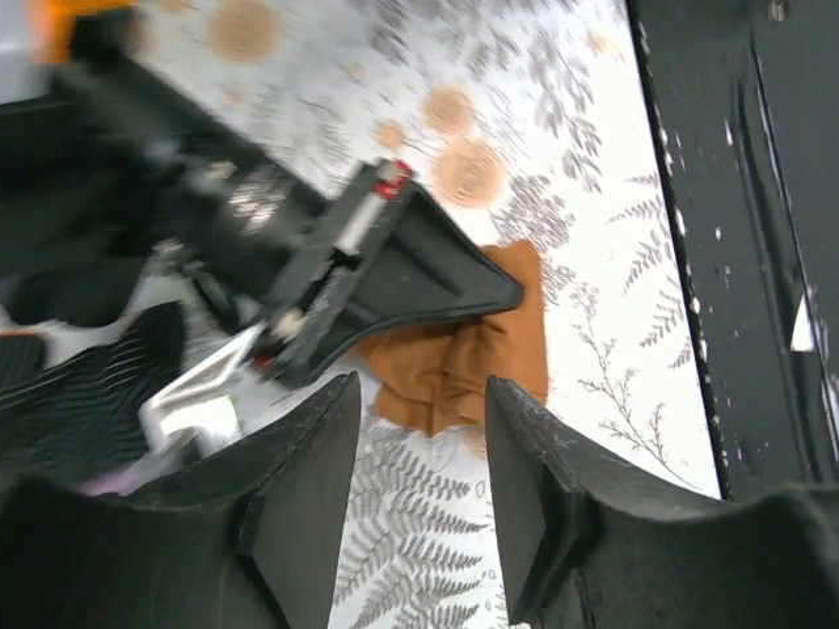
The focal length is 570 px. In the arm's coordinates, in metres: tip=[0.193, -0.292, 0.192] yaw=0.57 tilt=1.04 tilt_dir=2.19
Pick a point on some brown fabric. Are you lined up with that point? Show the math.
Brown fabric: pixel (435, 361)
Where the gripper would land if lowered vertically: (446, 403)
Error right in the image ≈ -0.006 m
Error up in the image ≈ 0.022 m
Image right, in the arm's axes = (cos(yaw), sin(yaw)) = (cos(0.57), sin(0.57)) = (0.842, 0.540)
Image up, in the arm's axes = (-sin(yaw), cos(yaw)) = (-0.540, 0.842)
Move = error right · image right + error up · image up = -0.006 · (0.842, 0.540) + 0.022 · (-0.540, 0.842) = (-0.017, 0.015) m
Target = tip + move = (0.193, -0.292) + (-0.017, 0.015) = (0.176, -0.277) m
Distance to move = √((-0.017)² + 0.015²) = 0.023 m
Lined up (within 0.02 m)? 0.023 ≥ 0.02, so no
